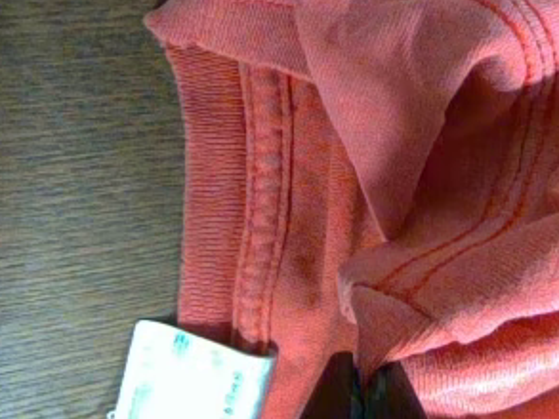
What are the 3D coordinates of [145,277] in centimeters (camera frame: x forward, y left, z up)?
(15.6, 3.1, -1.6)

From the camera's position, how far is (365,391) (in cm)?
8.1

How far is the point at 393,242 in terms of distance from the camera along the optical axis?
121 millimetres

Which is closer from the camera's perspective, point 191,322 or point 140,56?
point 140,56

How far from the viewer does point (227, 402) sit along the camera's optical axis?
0.545 ft

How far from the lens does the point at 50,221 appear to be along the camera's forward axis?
146 millimetres

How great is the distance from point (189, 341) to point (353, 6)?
9.2 centimetres

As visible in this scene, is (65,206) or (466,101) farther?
(65,206)

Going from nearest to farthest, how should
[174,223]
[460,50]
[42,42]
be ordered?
[460,50], [42,42], [174,223]

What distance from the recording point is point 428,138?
0.114 m

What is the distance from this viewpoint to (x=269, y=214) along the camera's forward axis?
0.481 feet

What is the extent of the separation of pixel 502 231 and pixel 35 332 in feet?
0.362

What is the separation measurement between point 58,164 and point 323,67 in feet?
0.208

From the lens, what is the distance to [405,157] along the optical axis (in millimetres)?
116

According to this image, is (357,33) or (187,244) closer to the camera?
(357,33)

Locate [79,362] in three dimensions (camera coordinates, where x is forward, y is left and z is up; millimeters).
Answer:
(163, 48, -37)

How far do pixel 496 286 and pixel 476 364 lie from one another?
0.018 metres

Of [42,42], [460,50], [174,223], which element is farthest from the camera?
[174,223]

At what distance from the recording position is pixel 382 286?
0.373ft

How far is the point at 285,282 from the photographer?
152 mm

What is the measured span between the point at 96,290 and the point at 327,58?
81mm

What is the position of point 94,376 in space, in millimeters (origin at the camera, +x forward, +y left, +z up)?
(165, 45, -41)

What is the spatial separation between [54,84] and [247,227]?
5.1 centimetres
